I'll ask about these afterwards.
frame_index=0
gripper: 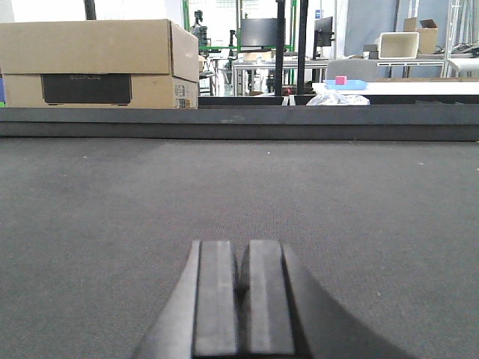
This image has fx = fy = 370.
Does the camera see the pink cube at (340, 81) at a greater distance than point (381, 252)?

Yes

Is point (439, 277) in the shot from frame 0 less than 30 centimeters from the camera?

No

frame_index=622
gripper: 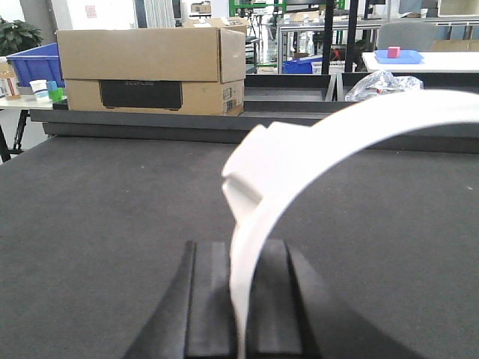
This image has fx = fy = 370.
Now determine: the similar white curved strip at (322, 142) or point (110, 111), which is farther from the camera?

point (110, 111)

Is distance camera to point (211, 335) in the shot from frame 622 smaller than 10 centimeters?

Yes

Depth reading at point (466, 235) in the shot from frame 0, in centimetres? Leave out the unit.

45.4

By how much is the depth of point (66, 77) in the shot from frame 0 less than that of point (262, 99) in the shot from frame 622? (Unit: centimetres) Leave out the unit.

62.9

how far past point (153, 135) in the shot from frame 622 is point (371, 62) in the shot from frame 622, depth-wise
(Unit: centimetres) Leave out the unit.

93.1

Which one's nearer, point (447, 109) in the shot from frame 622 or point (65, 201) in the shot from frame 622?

point (447, 109) in the shot from frame 622

